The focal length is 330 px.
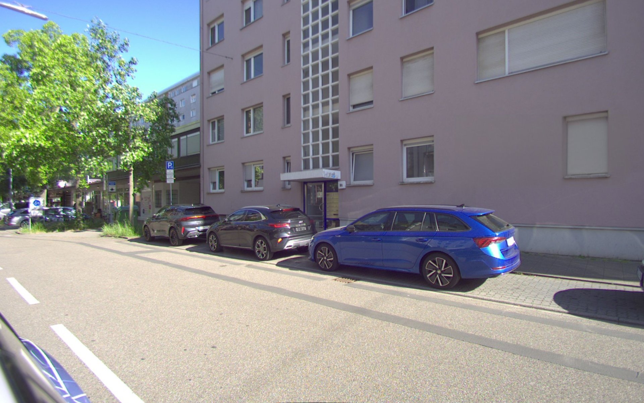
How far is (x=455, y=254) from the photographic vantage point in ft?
19.1

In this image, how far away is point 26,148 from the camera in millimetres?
20062

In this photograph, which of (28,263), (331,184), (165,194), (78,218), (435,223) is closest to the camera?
(435,223)

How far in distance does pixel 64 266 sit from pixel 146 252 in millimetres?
2867

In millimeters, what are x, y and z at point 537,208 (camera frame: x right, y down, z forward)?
(5721, 203, 8692)

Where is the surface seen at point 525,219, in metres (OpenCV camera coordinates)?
(5.54, 0.49, 8.87)

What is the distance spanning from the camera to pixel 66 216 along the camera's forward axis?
71.2 feet

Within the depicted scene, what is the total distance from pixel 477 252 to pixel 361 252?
2.28 meters

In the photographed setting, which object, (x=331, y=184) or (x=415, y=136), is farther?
(x=331, y=184)

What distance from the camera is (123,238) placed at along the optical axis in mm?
16746

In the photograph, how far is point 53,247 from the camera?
44.2 ft

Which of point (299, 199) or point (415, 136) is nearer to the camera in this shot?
point (415, 136)

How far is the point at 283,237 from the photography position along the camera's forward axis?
915 centimetres

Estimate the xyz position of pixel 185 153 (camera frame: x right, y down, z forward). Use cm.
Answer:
(-1007, -350, 2574)

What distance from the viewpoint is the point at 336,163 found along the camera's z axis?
1352 centimetres

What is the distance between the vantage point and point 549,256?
8.36 meters

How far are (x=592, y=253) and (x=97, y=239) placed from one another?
1989 centimetres

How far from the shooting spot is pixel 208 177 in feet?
64.7

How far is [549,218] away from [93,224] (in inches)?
1035

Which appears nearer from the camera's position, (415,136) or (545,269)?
(545,269)

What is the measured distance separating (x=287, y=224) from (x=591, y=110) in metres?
7.95

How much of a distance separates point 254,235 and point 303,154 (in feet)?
20.0

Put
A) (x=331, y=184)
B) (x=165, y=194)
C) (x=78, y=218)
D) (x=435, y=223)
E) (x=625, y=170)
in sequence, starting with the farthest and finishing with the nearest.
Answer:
(x=165, y=194), (x=78, y=218), (x=331, y=184), (x=625, y=170), (x=435, y=223)
